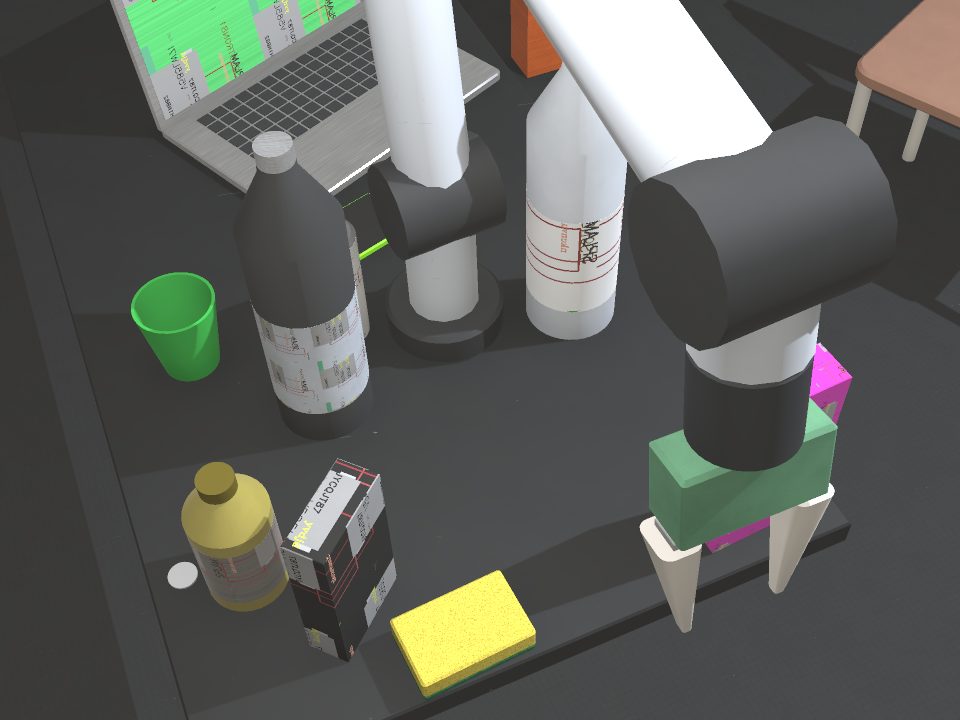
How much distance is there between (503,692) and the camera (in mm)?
1857

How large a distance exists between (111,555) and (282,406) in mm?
1117

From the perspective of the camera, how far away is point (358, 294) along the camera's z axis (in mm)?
1100

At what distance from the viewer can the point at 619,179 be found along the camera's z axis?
101.0 cm

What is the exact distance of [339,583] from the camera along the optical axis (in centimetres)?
85.8

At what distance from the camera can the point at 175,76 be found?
133.0cm

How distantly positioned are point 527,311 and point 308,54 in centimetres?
49.4

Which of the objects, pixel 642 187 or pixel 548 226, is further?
pixel 548 226

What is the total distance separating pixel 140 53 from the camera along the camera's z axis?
128.5 centimetres

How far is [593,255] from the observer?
3.477 feet

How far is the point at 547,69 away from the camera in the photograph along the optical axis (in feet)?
9.39

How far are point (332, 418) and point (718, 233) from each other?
591mm

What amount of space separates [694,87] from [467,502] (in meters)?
0.54

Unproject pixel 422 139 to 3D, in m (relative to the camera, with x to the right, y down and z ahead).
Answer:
(-0.047, -0.181, 0.963)

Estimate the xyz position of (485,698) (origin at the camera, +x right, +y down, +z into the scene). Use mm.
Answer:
(9, 533, 1851)

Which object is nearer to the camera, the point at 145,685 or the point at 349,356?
the point at 349,356

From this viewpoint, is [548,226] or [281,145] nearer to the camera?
[281,145]

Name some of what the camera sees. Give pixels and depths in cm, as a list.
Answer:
- laptop (267, 81): 140.0 cm
- box (341, 559): 84.6 cm
